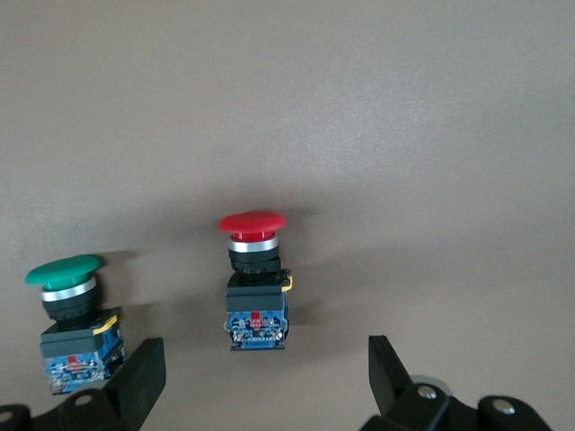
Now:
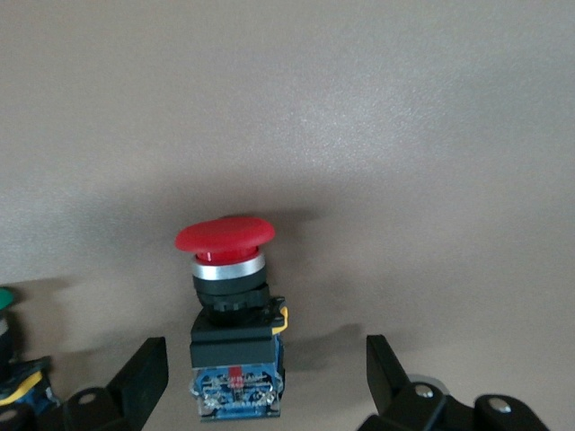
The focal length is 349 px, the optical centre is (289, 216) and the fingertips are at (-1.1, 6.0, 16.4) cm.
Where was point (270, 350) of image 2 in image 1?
[280, 301]
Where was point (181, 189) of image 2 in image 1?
[220, 190]
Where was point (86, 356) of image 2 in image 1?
[146, 308]
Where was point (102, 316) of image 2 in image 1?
[159, 279]
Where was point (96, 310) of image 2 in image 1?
[155, 274]
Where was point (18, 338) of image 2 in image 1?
[100, 292]
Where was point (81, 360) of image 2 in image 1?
[142, 311]
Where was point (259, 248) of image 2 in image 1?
[274, 232]
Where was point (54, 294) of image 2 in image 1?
[125, 262]
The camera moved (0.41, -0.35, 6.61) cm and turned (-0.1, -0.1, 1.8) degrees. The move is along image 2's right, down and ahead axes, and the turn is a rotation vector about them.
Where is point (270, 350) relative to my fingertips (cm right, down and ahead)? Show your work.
Match in image 1: (280, 301)
Lens distortion: small
Corrected for the turn = (280, 301) rotated by (0.1, 0.1, -1.8) degrees = (283, 301)
Parallax in y = 301 − 350 = -49 px
Pixels from centre = 301 − 216 = 85 px
Depth = (focal length × move down − pixels from centre × move ahead) ÷ parallax = (349 × (-0.35) − 85 × 6.61) ÷ (-49) = (-122.15 − 561.85) ÷ (-49) = -684 ÷ (-49) = 14.0 cm
Right of the camera = (x − centre x) × depth ÷ focal length = (270 − 289) × 14.0 ÷ 349 = -0.8 cm
Down from the camera = (y − centre y) × depth ÷ focal length = (350 − 216) × 14.0 ÷ 349 = 5.4 cm
From the fingertips = (right, down, depth) − fingertips = (-0.8, 5.4, 14.0) − (-1.1, 6.0, 16.4) = (0.3, -0.6, -2.4) cm
Would closing now pinch that exact spot? yes
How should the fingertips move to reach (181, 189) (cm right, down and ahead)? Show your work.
Match in image 1: (220, 190)
Lens distortion: small
Corrected for the turn = (220, 190) rotated by (0.1, 0.1, -1.8) degrees = (220, 192)
Parallax in x = 220 − 181 = 39 px
Pixels from centre = 220 − 289 = -69 px
Depth = (focal length × move right − pixels from centre × move ahead) ÷ parallax = (349 × 0.41 − (-69) × 6.61) ÷ 39 = (143.09 − (-456.09)) ÷ 39 = 599.18 ÷ 39 = 15.4 cm
Right of the camera = (x − centre x) × depth ÷ focal length = (181 − 289) × 15.4 ÷ 349 = -4.8 cm
Down from the camera = (y − centre y) × depth ÷ focal length = (189 − 216) × 15.4 ÷ 349 = -1.2 cm
From the fingertips = (right, down, depth) − fingertips = (-4.8, -1.2, 15.4) − (-1.1, 6.0, 16.4) = (-3.7, -7.2, -1.0) cm
Would closing now pinch that exact spot? no
